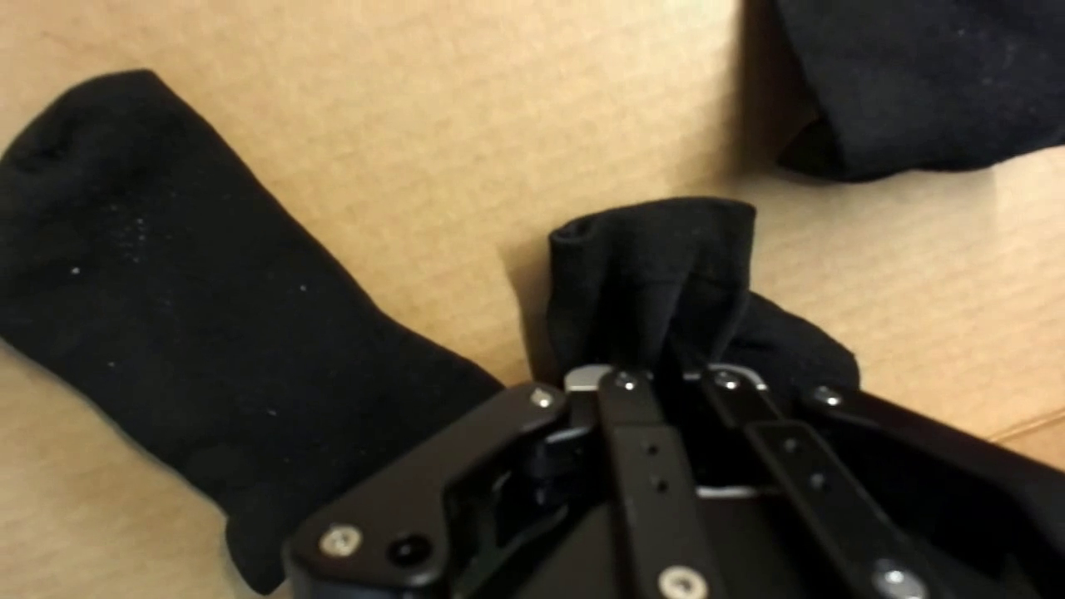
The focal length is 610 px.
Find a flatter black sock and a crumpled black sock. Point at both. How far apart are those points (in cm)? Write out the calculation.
Flatter black sock: at (225, 324), depth ~ 16.1 cm
Crumpled black sock: at (653, 265), depth ~ 14.5 cm
Gap in the image plane ~ 11.1 cm
Depth gap = 16.1 - 14.5 = 1.6 cm
Total distance = sqrt(gap in the image plane**2 + depth gap**2) = sqrt(11.1**2 + 1.6**2) = 11.2 cm
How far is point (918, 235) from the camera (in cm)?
18.3
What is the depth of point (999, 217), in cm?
18.4
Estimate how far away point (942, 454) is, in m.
0.102
